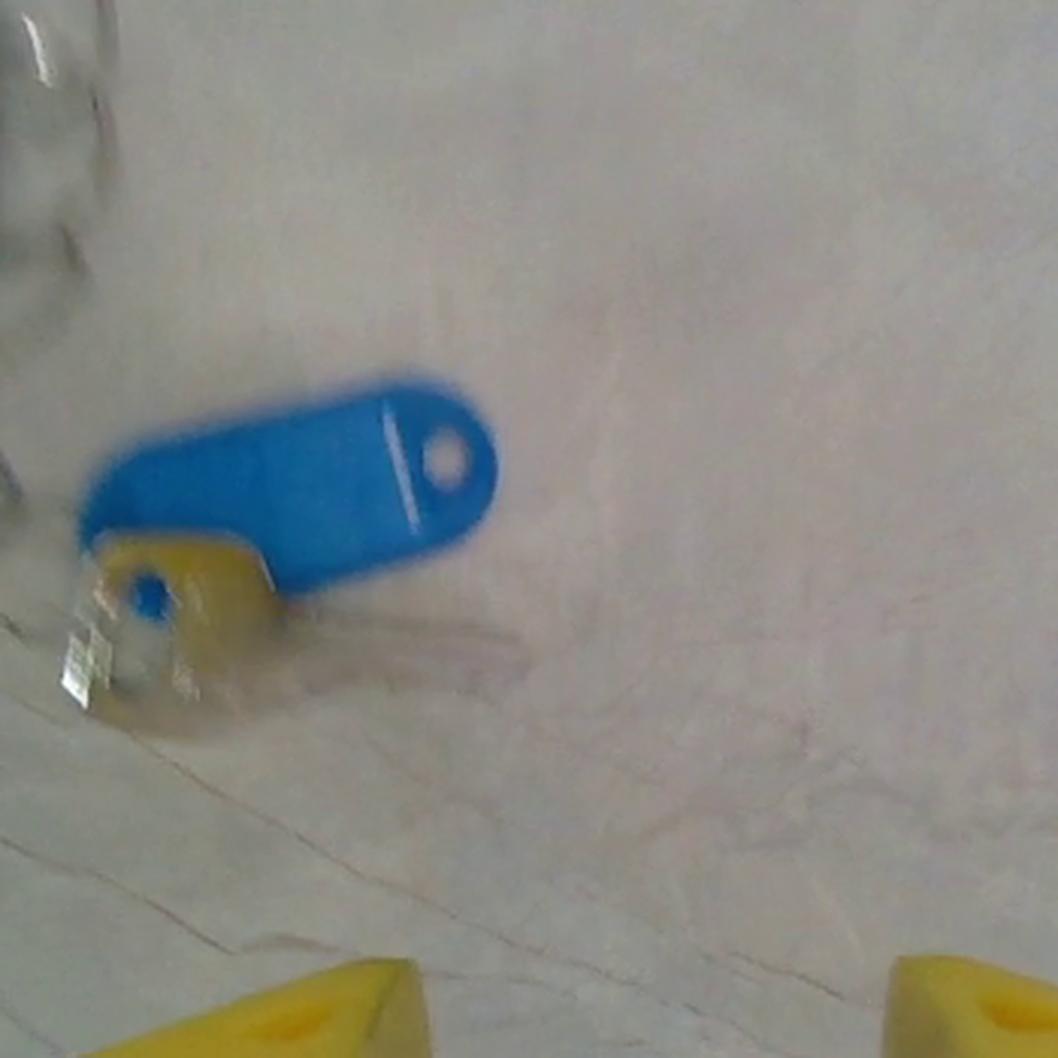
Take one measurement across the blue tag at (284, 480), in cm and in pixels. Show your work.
Real size ≈ 2.2 cm
Edge pixels: (268, 413), (311, 592)
Apparent size = √((311 − 268)² + (592 − 413)²) = 184 px
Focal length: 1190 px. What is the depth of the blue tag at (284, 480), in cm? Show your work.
Depth = focal length × real size / apparent size = 1190 × 2.2 / 184 = 14.2 cm
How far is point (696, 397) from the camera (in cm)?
16.1
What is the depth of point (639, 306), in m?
0.156
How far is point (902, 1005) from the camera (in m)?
0.087
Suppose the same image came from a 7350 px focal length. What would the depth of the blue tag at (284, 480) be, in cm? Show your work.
Depth = focal length × real size / apparent size = 7350 × 2.2 / 184 = 87.9 cm
